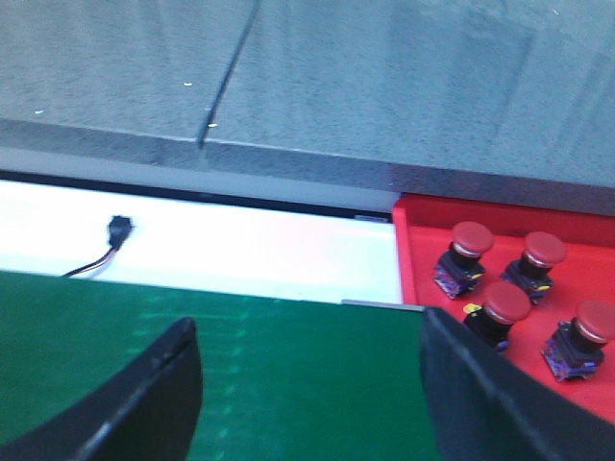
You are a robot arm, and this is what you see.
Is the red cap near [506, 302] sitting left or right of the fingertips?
right

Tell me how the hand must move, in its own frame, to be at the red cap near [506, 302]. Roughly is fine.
159 mm right, 127 mm down and 241 mm forward

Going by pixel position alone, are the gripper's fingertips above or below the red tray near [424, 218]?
below

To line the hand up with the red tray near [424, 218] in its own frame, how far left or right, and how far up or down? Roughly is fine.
130 mm right and 117 mm down

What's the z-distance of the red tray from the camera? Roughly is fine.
approximately 539 mm

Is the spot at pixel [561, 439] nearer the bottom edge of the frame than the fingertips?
yes

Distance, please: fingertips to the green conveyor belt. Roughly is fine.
approximately 231 mm

